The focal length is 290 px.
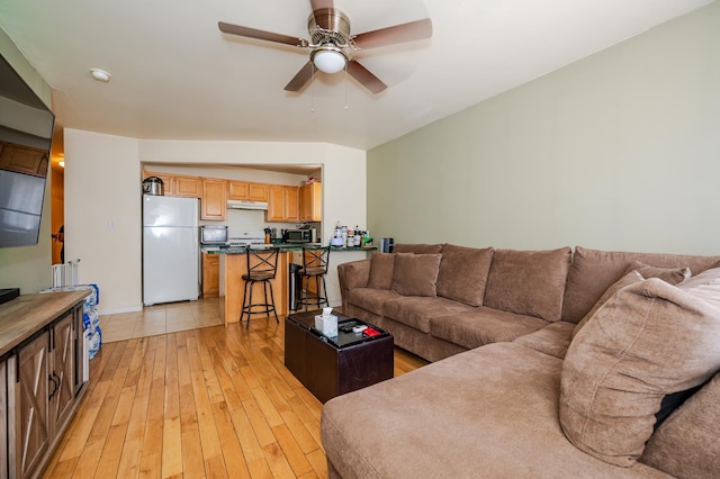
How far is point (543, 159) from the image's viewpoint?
2559 mm

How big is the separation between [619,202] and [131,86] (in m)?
4.13

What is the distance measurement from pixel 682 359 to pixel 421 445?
2.18 ft

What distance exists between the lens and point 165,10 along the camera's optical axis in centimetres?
177

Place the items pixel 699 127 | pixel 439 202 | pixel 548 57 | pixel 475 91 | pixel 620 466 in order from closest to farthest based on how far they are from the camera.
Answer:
pixel 620 466
pixel 699 127
pixel 548 57
pixel 475 91
pixel 439 202

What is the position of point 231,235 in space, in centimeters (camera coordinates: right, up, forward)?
(-249, 8, 570)

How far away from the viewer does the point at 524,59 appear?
2.29 meters

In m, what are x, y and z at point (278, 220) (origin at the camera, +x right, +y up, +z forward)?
(-1.67, 0.38, 6.05)

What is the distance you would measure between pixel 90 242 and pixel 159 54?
9.69ft

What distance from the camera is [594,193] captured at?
88.7 inches

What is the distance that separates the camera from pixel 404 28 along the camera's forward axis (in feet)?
5.30

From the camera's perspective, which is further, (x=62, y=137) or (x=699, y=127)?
(x=62, y=137)

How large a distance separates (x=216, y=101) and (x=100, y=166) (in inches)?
85.4

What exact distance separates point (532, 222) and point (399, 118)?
1.85 metres

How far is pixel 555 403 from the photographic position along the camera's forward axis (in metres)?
1.03

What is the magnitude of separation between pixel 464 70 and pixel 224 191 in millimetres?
4450

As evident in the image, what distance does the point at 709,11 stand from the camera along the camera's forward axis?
175 cm

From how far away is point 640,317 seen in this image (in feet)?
2.45

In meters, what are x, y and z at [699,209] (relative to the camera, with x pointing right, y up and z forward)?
(2.08, 0.18, 1.81)

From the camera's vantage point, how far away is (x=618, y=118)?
212 centimetres

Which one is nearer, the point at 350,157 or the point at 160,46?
the point at 160,46

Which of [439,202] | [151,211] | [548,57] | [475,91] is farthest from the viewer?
[151,211]
